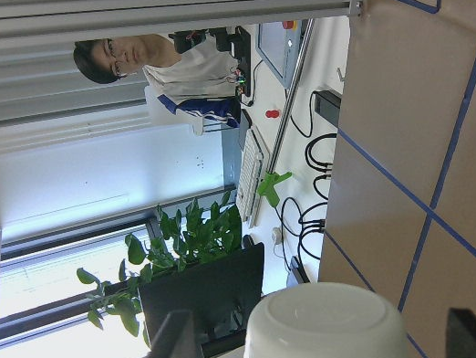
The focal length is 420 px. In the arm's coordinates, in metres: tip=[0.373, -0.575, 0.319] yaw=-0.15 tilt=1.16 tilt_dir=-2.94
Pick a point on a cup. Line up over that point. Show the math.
Cup: at (324, 336)
Going straight down, the gripper lands at: (316, 320)
Error right in the image ≈ 0.021 m
Error up in the image ≈ 0.016 m, after correcting for the viewing angle (in raw pixels, the point is below the landing spot)
Image right, in the arm's axes = (cos(yaw), sin(yaw)) = (cos(-0.15), sin(-0.15)) = (0.989, -0.149)
Image up, in the arm's axes = (-sin(yaw), cos(yaw)) = (0.149, 0.989)
Move = error right × image right + error up × image up = 0.021 × (0.989, -0.149) + 0.016 × (0.149, 0.989) = (0.023, 0.013) m
Target = tip + move = (0.373, -0.575) + (0.023, 0.013) = (0.396, -0.562) m
Length of the move = √(0.023² + 0.013²) = 0.026 m
Lined up already (within 0.02 m)? 0.026 ≥ 0.02, so no
